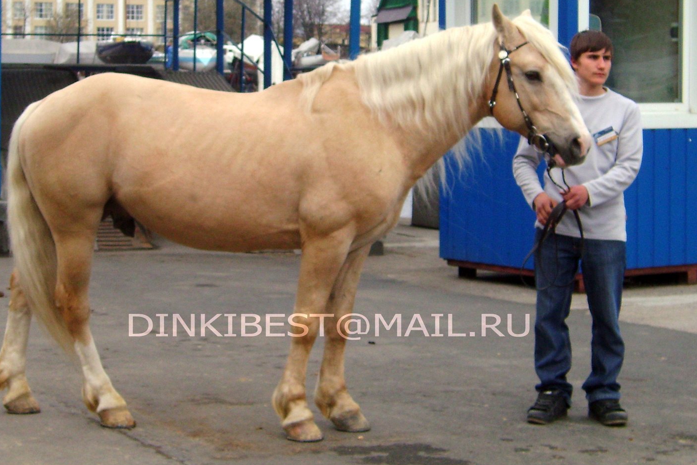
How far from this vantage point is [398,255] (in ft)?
34.3

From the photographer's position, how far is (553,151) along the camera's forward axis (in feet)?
12.6

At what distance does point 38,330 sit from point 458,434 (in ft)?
10.8

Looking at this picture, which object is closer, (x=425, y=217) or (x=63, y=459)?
(x=63, y=459)

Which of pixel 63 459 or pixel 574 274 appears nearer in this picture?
pixel 63 459

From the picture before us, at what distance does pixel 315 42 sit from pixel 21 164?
81.6 ft

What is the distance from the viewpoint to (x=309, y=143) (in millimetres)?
3885

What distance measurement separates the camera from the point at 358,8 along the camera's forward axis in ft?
34.6

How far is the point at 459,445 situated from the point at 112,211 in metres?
1.81

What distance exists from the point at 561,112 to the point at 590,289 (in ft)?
3.22

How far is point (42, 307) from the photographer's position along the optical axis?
4.23 metres

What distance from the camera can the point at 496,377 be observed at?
5.19 m

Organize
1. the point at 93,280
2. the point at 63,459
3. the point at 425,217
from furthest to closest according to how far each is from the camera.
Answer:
the point at 425,217 > the point at 93,280 > the point at 63,459

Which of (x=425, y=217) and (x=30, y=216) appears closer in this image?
(x=30, y=216)

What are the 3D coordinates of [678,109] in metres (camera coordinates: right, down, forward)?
(2.82, -1.05, 8.30)

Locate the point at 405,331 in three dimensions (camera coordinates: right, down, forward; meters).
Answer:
(0.38, 0.66, 6.43)

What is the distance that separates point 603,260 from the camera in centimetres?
434

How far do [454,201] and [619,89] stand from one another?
1.72m

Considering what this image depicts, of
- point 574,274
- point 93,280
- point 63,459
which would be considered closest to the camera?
point 63,459

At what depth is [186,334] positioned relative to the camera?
623 cm

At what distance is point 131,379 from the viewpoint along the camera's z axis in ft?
16.4

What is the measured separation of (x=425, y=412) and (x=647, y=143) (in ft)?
14.6

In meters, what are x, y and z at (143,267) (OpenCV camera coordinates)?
(-1.98, 0.33, 9.30)
